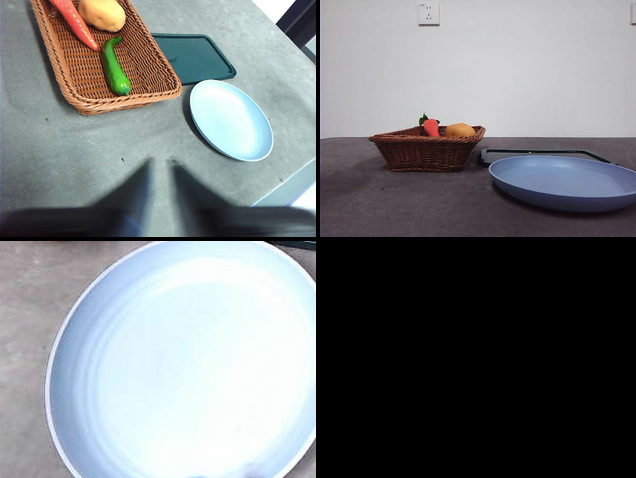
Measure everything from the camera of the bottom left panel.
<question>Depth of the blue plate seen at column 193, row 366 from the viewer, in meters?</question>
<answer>Approximately 0.351 meters.</answer>
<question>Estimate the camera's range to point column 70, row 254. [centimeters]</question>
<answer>Approximately 43.1 centimeters.</answer>
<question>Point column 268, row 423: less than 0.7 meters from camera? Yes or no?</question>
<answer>Yes.</answer>
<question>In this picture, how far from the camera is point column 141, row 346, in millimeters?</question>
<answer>Approximately 373 millimeters.</answer>
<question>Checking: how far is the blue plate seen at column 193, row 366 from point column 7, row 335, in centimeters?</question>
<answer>Approximately 16.4 centimeters.</answer>
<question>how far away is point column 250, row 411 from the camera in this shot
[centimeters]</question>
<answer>Approximately 32.3 centimeters.</answer>
